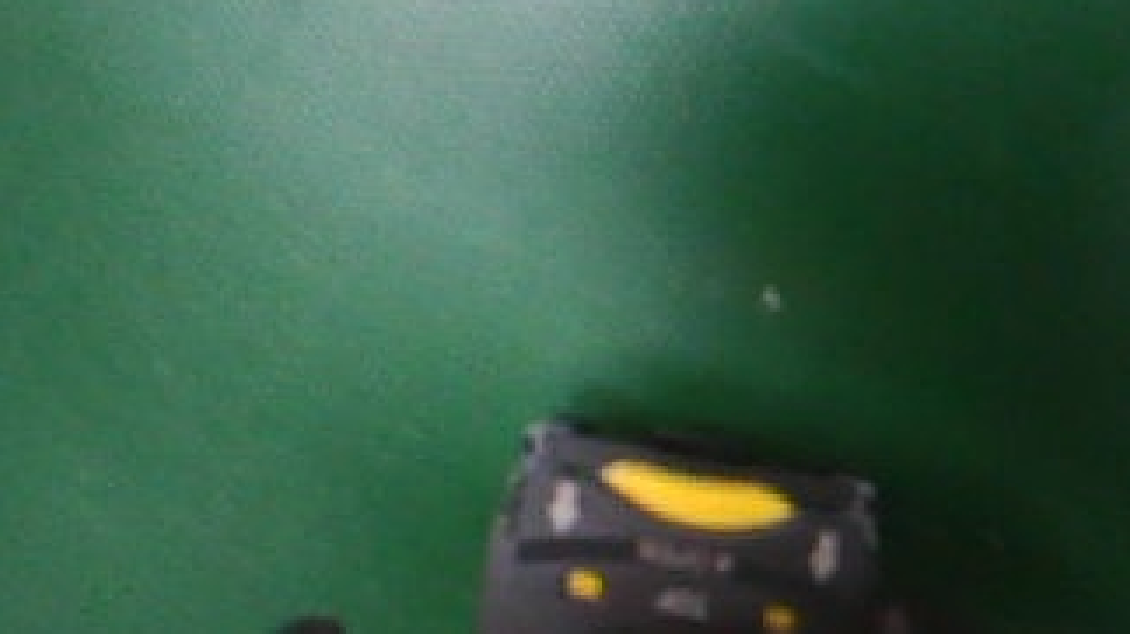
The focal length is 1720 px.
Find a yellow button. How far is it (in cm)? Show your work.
Location: (694, 502)
Endpoints: (607, 484), (793, 517)
Apparent size = sqrt((793 - 607)^2 + (517 - 484)^2) = 189 px
Real size: about 1.2 cm
Depth = focal length * real size / apparent size = 1720 * 1.2 / 189 = 10.9 cm
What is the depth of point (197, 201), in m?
0.160
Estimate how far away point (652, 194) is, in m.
0.154
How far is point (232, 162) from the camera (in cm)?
15.9
